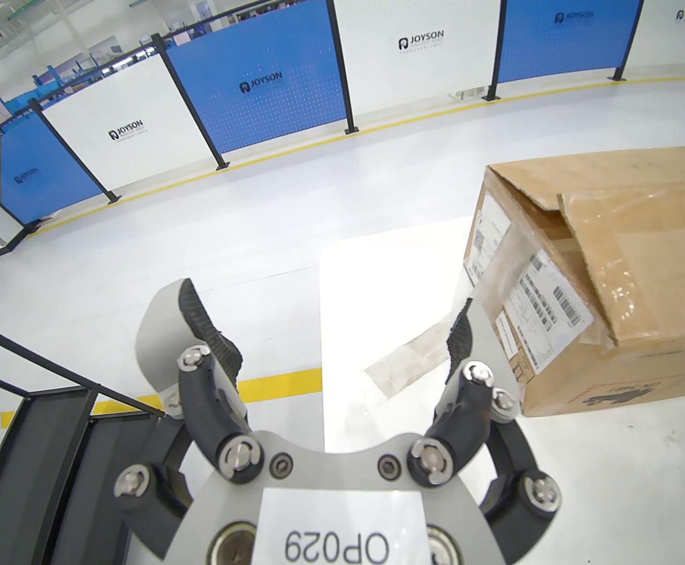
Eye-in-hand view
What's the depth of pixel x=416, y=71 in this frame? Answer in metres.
2.180 m or so.
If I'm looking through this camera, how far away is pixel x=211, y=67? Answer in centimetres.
About 207.6 cm.
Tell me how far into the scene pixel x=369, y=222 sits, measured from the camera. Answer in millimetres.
It's about 1553 mm away.
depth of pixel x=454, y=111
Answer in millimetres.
About 2403 mm from the camera.
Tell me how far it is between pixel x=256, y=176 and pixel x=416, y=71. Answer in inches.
Best guess: 67.3 in.
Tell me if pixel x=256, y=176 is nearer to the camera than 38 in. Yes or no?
No
